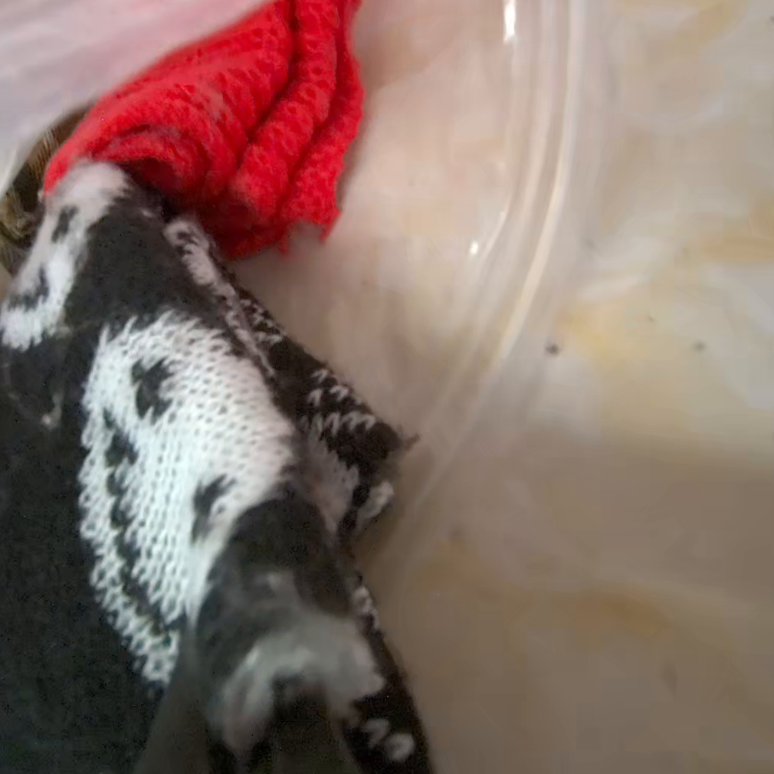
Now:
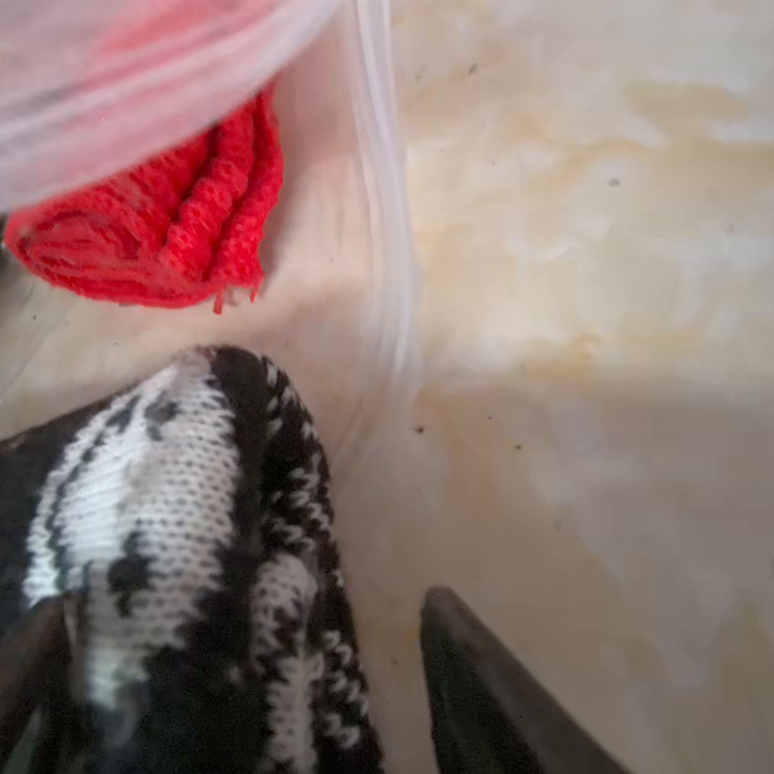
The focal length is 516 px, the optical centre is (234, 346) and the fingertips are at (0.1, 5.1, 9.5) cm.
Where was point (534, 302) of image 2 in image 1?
[689, 175]
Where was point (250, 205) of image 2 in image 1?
[328, 135]
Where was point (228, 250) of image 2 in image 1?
[304, 181]
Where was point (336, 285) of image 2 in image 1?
[419, 214]
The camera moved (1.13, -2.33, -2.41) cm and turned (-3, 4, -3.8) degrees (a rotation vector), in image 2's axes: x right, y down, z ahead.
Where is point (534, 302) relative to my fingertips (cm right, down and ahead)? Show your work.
In image 1: (689, 175)
Lens distortion: small
Corrected for the turn = (689, 175) rotated by (3, -4, 3.8) degrees = (646, 184)
Disparity in y = 184 - 302 = -118 px
Pixels from centre = 184 - 346 = -162 px
Depth = (focal length · move down - pixels from centre · move ahead) / disparity = (516 · (-2.33) - (-162) · (-2.41)) / (-118) = (-1202.28 - 390.42) / (-118) = -1592.7 / (-118) = 13.5 cm
Right of the camera = (x - centre x) · depth / focal length = (534 - 234) · 13.5 / 516 = 7.8 cm
Down from the camera = (y - centre y) · depth / focal length = (302 - 346) · 13.5 / 516 = -1.2 cm
Offset = (right, down, depth) - fingertips = (7.8, -1.2, 13.5) - (0.1, 5.1, 9.5) = (7.7, -6.3, 4.0) cm
Between the fingers? no
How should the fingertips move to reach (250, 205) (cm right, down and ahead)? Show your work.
In image 1: (328, 135)
Lens distortion: small
Corrected for the turn = (328, 135) rotated by (3, -4, 3.8) degrees = (308, 111)
Disparity in y = 111 - 205 = -94 px
Pixels from centre = 111 - 346 = -235 px
Depth = (focal length · move down - pixels from centre · move ahead) / disparity = (516 · (-2.33) - (-235) · (-2.41)) / (-94) = (-1202.28 - 566.35) / (-94) = -1768.63 / (-94) = 18.8 cm
Right of the camera ≈ 0.6 cm
Down from the camera ≈ -4.8 cm
Offset = (right, down, depth) - fingertips = (0.6, -4.8, 18.8) - (0.1, 5.1, 9.5) = (0.5, -9.9, 9.3) cm
Between the fingers? no
